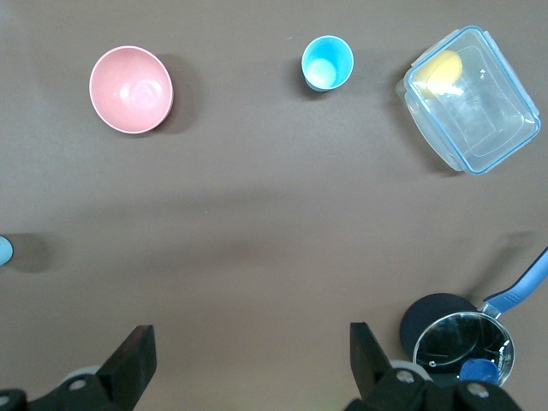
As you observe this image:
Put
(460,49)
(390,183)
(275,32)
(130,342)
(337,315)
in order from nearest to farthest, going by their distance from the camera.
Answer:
1. (130,342)
2. (460,49)
3. (275,32)
4. (390,183)
5. (337,315)

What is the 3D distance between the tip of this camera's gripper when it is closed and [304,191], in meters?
0.451

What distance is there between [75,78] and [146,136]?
0.518 ft

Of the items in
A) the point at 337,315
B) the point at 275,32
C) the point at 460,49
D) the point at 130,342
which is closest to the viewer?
the point at 130,342

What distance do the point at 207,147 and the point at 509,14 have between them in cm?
55.4

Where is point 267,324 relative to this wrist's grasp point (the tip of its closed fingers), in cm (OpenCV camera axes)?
(-0.6, 17.2, 48.5)

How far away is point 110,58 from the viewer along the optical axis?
52.5cm

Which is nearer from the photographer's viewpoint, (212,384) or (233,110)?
(233,110)

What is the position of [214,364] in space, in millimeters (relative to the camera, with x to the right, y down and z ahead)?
(-124, 319, 667)

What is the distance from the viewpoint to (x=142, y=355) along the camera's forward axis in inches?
5.30

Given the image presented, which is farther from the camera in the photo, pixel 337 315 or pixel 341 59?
pixel 337 315

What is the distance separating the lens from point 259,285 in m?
0.635

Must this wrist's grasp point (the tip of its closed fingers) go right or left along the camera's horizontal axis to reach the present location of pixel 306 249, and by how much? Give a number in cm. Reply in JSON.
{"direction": "right", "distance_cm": 6.7}

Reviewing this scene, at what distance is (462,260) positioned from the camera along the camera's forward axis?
617 millimetres

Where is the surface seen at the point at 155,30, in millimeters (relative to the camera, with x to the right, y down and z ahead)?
(-206, -302, 562)

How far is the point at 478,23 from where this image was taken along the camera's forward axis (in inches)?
21.55

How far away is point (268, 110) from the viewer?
0.580m

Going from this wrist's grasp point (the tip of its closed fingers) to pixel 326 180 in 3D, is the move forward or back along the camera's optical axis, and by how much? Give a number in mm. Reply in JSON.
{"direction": "forward", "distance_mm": 434}

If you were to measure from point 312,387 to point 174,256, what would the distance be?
0.385m

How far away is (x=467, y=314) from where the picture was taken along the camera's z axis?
551mm

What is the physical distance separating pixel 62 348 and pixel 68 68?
54.6 cm

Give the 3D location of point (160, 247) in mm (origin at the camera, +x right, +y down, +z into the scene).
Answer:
(-219, 78, 626)

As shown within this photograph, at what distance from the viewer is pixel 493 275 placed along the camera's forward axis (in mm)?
621

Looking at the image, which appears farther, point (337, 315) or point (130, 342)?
point (337, 315)

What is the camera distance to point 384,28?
1.813 ft

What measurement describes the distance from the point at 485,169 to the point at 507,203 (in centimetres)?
13.6

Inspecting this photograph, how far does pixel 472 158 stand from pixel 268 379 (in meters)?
0.560
